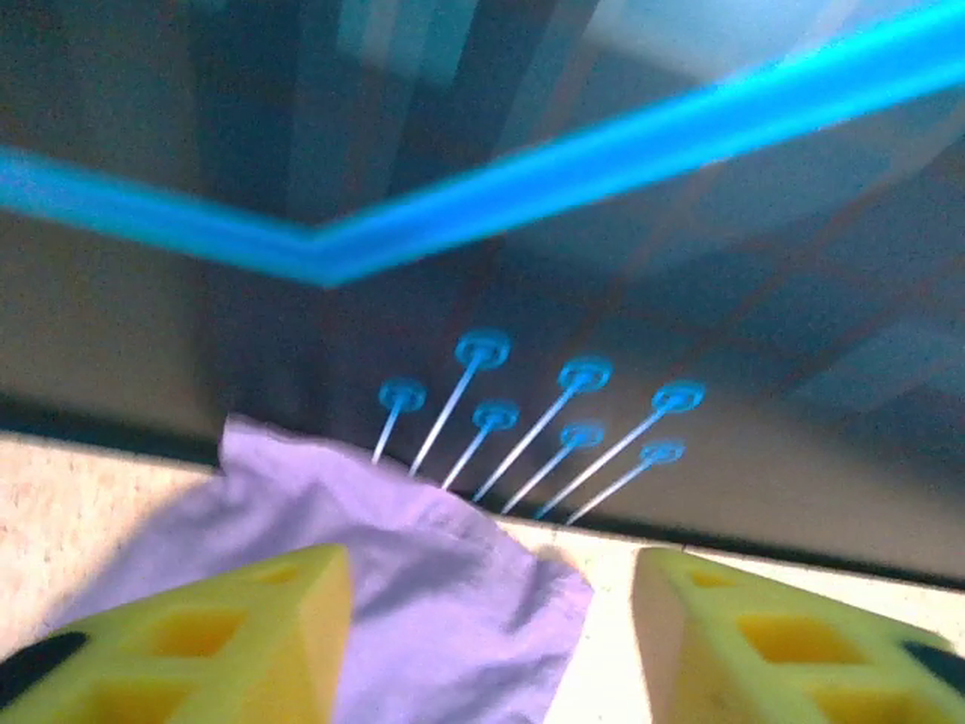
How far are the fingers' ends from the purple cloth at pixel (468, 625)? Use a full sentence. Answer: The purple cloth is located 7.5 inches from the end effector's fingertips.
